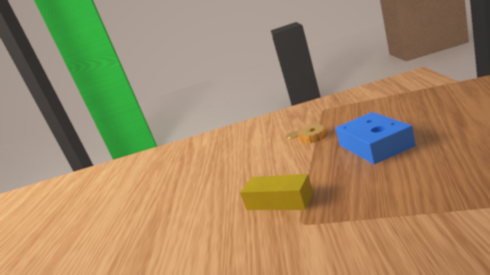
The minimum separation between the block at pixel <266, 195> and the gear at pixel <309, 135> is 12.6 cm.
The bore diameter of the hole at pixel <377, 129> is 1.7 cm.
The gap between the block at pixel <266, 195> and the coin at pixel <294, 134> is 15.0 cm.
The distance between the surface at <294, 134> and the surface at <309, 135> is 5.3 cm.
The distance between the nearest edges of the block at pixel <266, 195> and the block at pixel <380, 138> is 8.0 cm.
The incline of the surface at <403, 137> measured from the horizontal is 90°.
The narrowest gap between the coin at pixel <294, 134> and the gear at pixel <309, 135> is 0.8 cm.
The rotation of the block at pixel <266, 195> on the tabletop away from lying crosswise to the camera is 25°.
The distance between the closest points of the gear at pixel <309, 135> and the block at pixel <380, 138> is 3.8 cm.
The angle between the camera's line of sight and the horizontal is 20°.
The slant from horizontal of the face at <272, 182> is 0°.
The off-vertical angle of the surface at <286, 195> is 0°.
